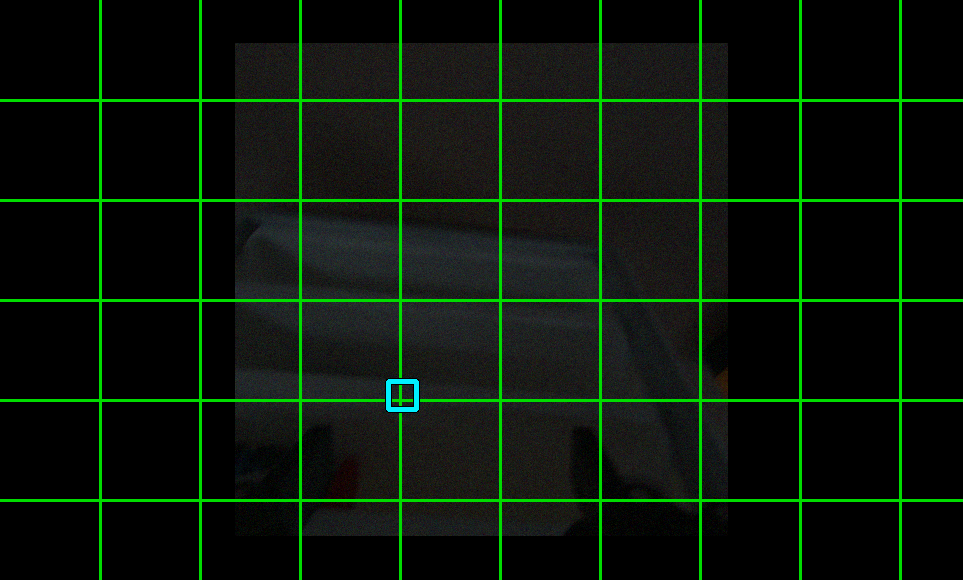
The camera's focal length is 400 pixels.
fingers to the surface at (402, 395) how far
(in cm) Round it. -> 4 cm.
